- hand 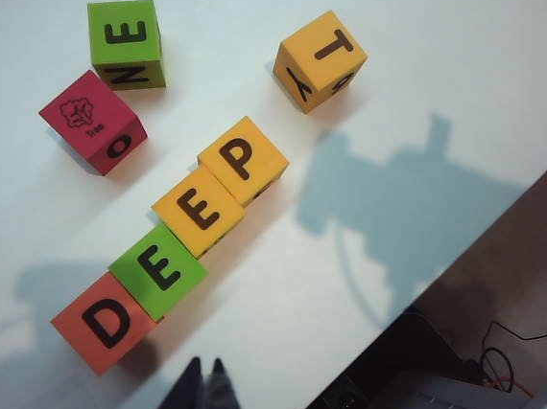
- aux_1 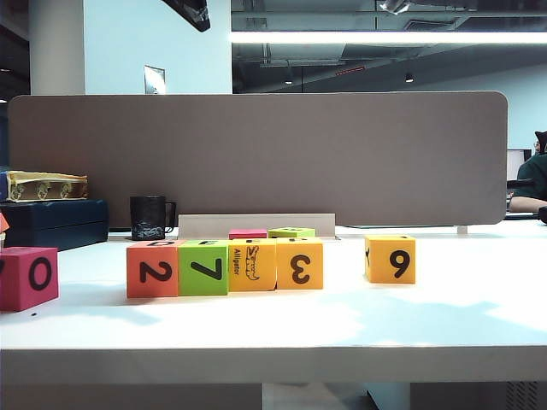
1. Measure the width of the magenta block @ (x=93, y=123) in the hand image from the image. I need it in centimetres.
~6.8 centimeters
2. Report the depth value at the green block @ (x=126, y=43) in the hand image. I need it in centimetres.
~33.5 centimeters
